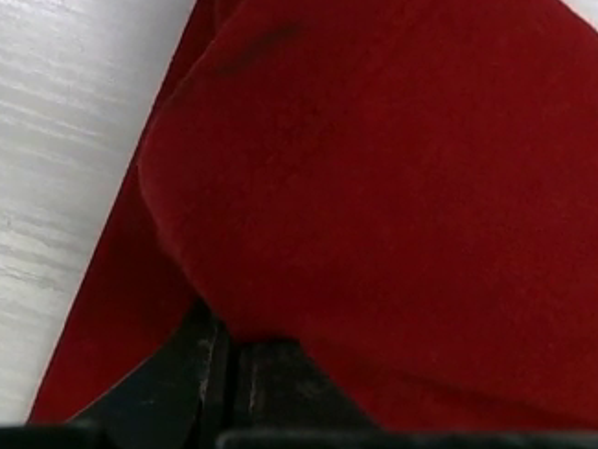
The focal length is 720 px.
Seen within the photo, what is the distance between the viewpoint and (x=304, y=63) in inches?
5.01

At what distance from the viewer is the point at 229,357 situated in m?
0.103

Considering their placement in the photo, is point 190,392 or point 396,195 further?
point 396,195

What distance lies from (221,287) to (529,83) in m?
0.074

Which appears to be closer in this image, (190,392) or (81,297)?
(190,392)

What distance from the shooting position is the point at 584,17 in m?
0.151

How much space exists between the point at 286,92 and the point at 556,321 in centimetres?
8.3

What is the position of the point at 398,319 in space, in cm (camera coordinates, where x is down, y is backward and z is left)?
(2.0, -15.3, -2.1)

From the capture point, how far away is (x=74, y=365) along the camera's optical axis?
152mm

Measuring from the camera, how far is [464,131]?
14.4 cm

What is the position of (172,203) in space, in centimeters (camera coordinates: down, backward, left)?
(-0.4, -12.6, 2.2)

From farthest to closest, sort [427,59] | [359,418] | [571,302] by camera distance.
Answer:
[571,302] > [427,59] > [359,418]

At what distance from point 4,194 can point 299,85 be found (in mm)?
65

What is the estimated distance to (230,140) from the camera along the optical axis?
4.98 inches

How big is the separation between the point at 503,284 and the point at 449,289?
1.2 centimetres

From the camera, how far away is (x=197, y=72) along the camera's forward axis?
124mm

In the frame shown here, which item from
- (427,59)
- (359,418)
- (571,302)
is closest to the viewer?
(359,418)

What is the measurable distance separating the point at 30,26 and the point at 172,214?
4.8 cm

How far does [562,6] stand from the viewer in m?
0.147

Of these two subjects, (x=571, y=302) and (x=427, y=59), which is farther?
(x=571, y=302)

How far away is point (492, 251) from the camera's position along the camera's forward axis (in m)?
0.154

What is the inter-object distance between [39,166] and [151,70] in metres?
0.030

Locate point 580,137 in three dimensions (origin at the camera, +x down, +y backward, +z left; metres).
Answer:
(-0.018, -0.152, -0.059)
